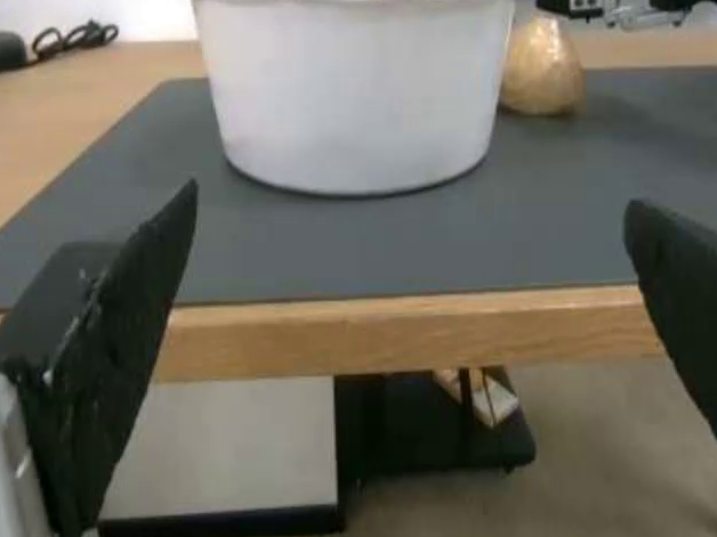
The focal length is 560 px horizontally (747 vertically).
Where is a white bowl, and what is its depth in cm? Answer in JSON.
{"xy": [356, 70], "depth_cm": 30.0}
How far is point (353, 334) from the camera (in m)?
0.255
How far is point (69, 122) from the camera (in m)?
0.489
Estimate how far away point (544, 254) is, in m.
0.287
